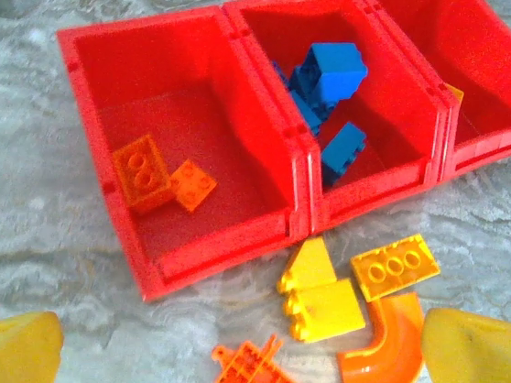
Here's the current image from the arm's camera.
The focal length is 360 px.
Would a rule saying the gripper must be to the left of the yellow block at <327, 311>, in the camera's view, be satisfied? Yes.
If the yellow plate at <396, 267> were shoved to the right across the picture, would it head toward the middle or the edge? The edge.
